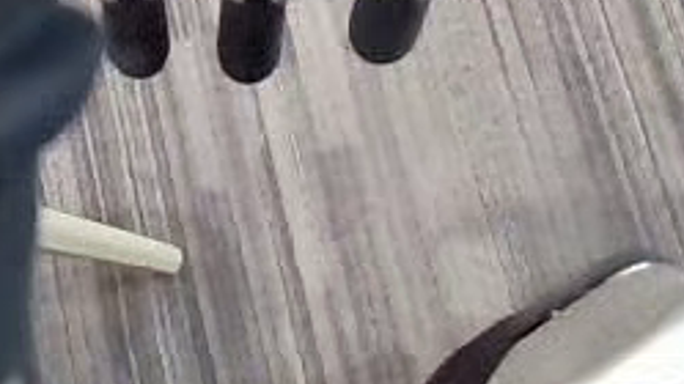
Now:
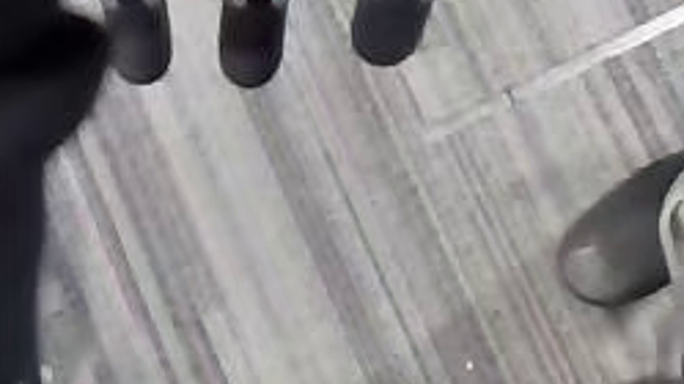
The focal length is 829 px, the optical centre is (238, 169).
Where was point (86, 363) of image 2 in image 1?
out of view
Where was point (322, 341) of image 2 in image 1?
out of view
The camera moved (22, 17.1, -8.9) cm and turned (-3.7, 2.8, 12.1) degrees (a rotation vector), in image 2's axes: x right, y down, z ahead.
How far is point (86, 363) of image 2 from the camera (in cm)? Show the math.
Match in image 1: out of view, so can't triangulate
Depth ≈ 64.1 cm
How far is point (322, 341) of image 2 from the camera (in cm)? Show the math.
Match in image 1: out of view, so can't triangulate
Depth ≈ 59.1 cm
